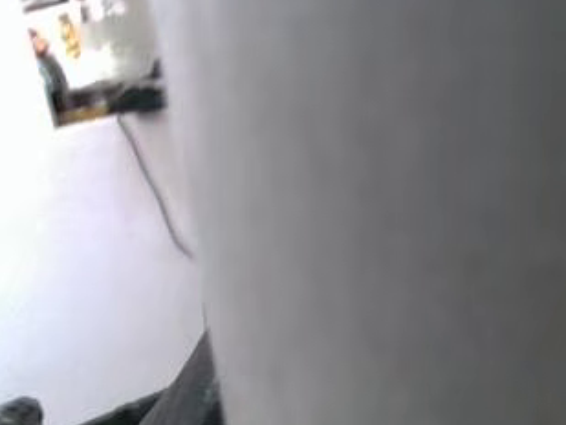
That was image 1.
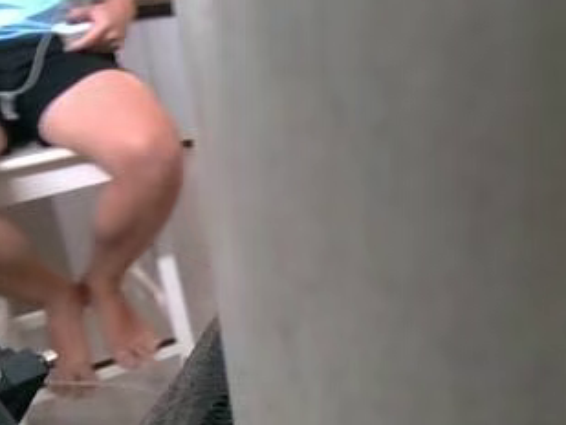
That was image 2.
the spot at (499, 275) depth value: 2.0in
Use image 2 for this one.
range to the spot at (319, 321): 2.2in
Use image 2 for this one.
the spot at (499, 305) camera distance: 2.0in
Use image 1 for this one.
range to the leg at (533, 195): 1.8in
